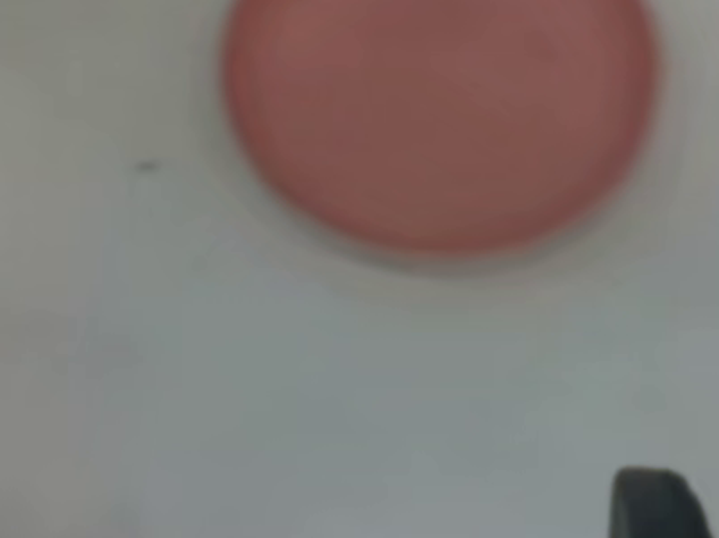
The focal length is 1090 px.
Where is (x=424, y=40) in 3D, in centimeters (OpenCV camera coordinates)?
(3.1, -11.0, 52.2)

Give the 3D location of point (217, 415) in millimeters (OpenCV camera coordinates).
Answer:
(-60, 62, 461)

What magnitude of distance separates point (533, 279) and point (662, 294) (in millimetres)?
55

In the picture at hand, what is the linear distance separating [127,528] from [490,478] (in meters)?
0.15

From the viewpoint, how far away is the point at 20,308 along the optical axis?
0.49 m

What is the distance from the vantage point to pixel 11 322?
48.7 centimetres

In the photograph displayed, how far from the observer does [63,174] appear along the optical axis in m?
0.52

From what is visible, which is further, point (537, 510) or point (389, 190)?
point (389, 190)

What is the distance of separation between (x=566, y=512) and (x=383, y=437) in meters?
0.08

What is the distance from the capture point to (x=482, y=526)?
43.1 cm

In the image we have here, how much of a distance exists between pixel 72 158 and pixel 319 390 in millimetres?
167

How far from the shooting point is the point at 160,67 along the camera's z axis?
535 mm

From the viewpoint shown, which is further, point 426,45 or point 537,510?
point 426,45

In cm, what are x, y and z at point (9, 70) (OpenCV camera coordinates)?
(-17.0, -9.7, 54.2)

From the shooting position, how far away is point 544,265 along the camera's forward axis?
0.47 metres

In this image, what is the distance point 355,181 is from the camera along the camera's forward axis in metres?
0.49

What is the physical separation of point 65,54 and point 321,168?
146 millimetres

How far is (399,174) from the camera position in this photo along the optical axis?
0.49 m

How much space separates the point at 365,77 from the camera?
51.7cm

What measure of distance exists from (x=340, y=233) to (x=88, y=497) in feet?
0.51
